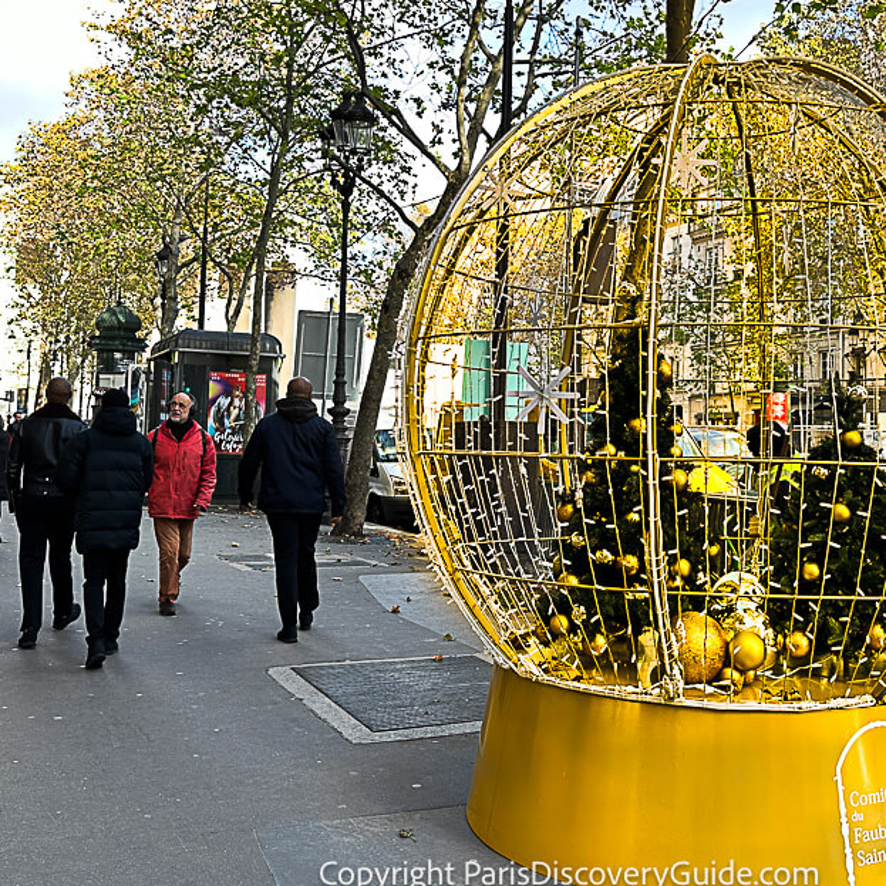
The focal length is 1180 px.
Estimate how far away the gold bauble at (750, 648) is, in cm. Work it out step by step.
Edges: (744, 629), (744, 671)
Physical size ~ 16.1 cm
Size in pixels = 671 - 629 = 42 px
Distance from the camera = focal length * physical size / size in pixels = 1180 * 16.1 / 42 = 452.3 cm
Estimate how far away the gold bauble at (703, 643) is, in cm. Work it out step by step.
Edges: (700, 612), (700, 683)
Physical size ~ 27.3 cm
Size in pixels = 683 - 612 = 71 px
Distance from the camera = focal length * physical size / size in pixels = 1180 * 27.3 / 71 = 453.7 cm
